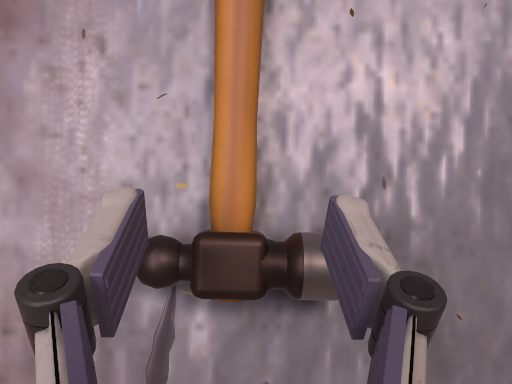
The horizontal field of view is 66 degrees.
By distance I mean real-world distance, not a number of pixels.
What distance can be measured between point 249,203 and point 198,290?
4.5 cm

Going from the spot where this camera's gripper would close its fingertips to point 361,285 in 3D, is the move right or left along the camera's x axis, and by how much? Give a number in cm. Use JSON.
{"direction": "right", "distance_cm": 3.5}

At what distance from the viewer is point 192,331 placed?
0.20 m

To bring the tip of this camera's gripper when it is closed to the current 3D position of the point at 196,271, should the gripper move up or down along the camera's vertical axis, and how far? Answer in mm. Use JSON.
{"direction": "down", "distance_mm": 20}

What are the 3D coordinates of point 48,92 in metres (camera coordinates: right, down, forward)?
(-0.105, -0.050, 0.197)

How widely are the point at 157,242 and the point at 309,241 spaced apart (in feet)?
0.23

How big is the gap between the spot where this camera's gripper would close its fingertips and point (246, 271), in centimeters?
4.4

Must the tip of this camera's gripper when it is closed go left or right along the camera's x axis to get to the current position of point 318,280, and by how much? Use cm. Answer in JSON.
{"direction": "right", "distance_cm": 3.4}

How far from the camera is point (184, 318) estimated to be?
7.85 inches

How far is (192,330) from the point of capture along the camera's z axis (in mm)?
200

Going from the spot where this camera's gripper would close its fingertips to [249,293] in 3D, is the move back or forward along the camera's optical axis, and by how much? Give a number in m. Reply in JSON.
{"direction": "forward", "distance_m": 0.039}

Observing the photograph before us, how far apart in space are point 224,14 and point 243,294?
130 millimetres

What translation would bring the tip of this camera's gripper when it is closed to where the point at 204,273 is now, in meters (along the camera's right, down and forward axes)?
(-0.016, 0.021, 0.038)

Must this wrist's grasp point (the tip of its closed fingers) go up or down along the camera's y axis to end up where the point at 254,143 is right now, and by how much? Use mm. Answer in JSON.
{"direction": "up", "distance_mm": 39}

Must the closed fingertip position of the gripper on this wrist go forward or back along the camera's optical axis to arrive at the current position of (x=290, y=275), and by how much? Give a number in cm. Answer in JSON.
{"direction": "forward", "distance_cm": 4.0}

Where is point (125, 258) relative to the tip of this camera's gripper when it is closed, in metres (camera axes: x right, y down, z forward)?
(-0.032, 0.004, -0.020)

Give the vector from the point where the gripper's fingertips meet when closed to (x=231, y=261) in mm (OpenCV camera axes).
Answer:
(-4, 16, 39)

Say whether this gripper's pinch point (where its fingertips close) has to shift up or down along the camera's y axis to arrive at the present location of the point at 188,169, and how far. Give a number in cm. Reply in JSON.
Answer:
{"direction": "up", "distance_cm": 2.7}

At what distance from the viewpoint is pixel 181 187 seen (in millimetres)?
201

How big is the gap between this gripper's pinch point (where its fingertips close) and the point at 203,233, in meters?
0.04
